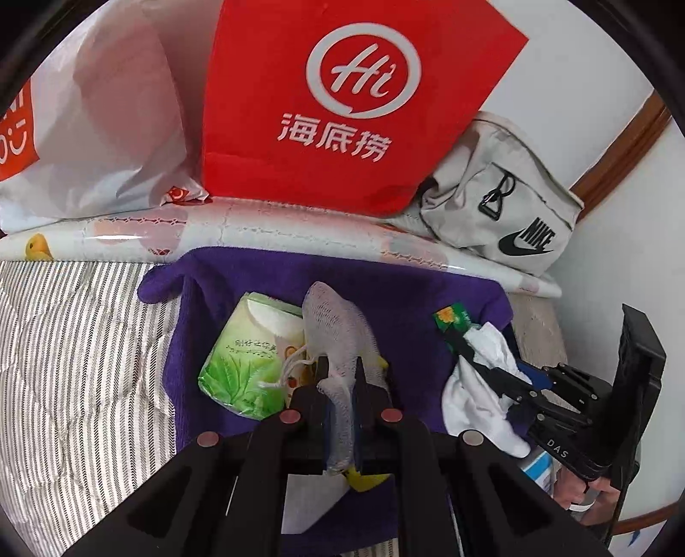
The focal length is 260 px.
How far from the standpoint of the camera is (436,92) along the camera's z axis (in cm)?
15.4

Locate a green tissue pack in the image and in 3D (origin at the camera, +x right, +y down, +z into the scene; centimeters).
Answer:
[244,355], at (-5.7, 3.5, 15.0)

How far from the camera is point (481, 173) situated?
25.2cm

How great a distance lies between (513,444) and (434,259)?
19.2 cm

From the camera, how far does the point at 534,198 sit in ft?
0.835

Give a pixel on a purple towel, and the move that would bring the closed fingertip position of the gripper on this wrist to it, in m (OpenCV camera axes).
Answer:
(385, 292), offset (0.043, -0.039, 0.102)

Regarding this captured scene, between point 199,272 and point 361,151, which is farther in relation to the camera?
point 361,151

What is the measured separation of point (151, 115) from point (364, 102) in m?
0.167

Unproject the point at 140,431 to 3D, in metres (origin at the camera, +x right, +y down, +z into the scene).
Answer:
(-0.135, 0.092, 0.125)

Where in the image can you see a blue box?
[540, 468]

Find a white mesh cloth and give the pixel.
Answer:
(337,330)

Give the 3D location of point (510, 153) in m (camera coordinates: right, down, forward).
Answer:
(0.203, -0.169, 0.225)

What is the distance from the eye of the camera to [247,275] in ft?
0.586

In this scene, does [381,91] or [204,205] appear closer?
[381,91]

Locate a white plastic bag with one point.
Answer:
[98, 127]

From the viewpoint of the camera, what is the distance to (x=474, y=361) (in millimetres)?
212

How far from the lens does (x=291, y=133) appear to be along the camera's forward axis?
0.184 meters

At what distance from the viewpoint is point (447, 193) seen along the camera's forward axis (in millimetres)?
286

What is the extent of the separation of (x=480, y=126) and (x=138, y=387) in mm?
401

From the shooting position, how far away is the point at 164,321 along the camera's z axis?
16.6 centimetres

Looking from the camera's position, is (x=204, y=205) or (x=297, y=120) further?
(x=204, y=205)

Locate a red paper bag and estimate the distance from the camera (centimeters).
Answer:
(343,106), 16.5 centimeters

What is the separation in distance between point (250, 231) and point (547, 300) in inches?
22.26
